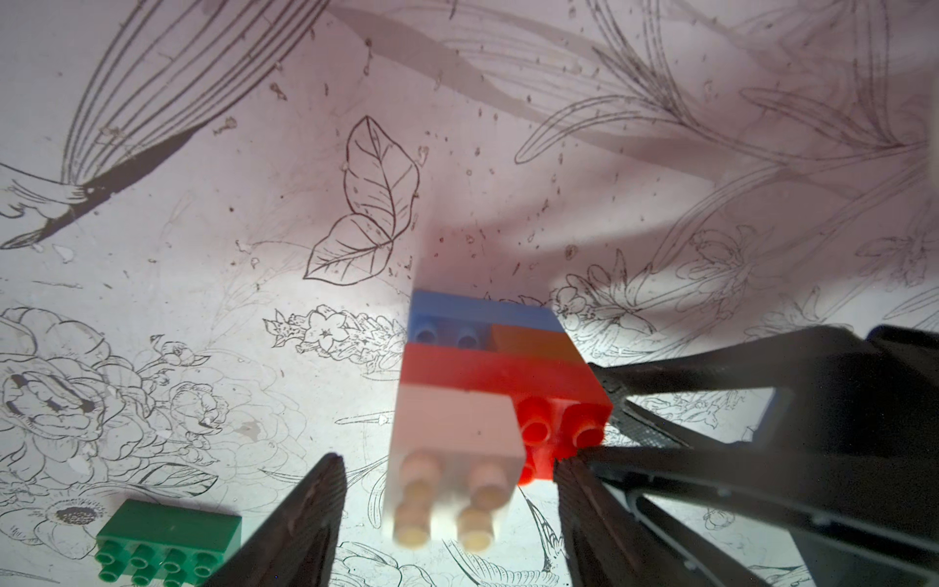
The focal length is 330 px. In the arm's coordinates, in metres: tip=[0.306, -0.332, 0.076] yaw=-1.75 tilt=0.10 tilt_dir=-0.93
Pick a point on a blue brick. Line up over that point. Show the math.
Blue brick: at (448, 319)
Where the gripper would land: (455, 474)
Gap right in the image ≈ 0.001 m
Gap up in the image ≈ 0.024 m
Image right, in the arm's axes = (cos(yaw), sin(yaw)) = (cos(-1.75), sin(-1.75)) = (-0.178, -0.984)
Image up, in the arm's axes = (-sin(yaw), cos(yaw)) = (0.984, -0.178)
Move = gap right * image right + gap up * image up = 0.001 * (-0.178, -0.984) + 0.024 * (0.984, -0.178) = (0.023, -0.005) m
New position = tip + move = (0.306, -0.332) + (0.023, -0.005) = (0.329, -0.337) m
Distance to move = sqrt(0.023^2 + (-0.005)^2) = 0.024 m
Lined up to begin with (within 0.02 m)? 0.024 >= 0.02, so no
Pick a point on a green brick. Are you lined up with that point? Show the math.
Green brick: at (167, 543)
Where the gripper would land: (455, 474)
Gap right in the image ≈ -0.151 m
Gap up in the image ≈ -0.103 m
Image right, in the arm's axes = (cos(yaw), sin(yaw)) = (cos(-1.75), sin(-1.75)) = (-0.178, -0.984)
Image up, in the arm's axes = (-sin(yaw), cos(yaw)) = (0.984, -0.178)
Move = gap right * image right + gap up * image up = -0.151 * (-0.178, -0.984) + (-0.103) * (0.984, -0.178) = (-0.074, 0.167) m
New position = tip + move = (0.306, -0.332) + (-0.074, 0.167) = (0.232, -0.165) m
Distance to move = sqrt((-0.074)^2 + 0.167^2) = 0.183 m
Lined up (within 0.02 m)? 0.183 >= 0.02, so no
